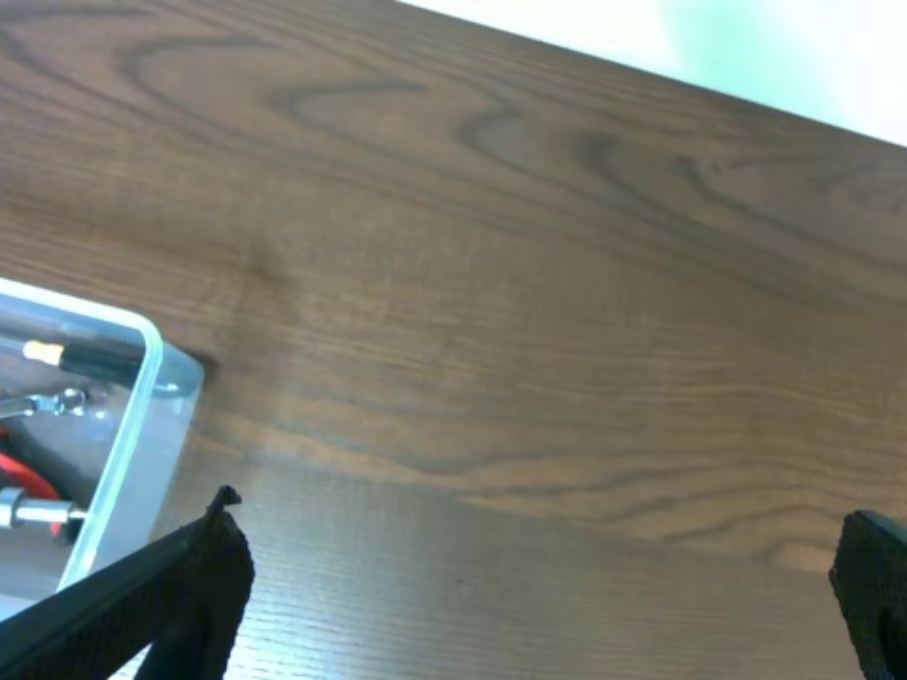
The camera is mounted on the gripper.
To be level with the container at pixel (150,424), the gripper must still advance 7.9 in.
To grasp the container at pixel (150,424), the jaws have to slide left.
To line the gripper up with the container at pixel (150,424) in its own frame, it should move 8.1 in left and 4.1 in down.
